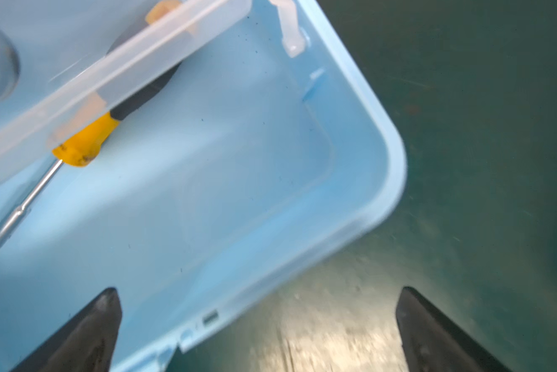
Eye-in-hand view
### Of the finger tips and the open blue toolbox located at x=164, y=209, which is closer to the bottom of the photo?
the finger tips

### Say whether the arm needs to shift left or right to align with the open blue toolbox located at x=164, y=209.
left

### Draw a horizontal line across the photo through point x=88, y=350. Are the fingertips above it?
yes

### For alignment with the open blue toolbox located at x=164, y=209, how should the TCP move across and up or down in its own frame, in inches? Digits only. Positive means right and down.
(-2.4, 0.9)

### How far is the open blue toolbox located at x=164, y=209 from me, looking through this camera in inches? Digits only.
7.0

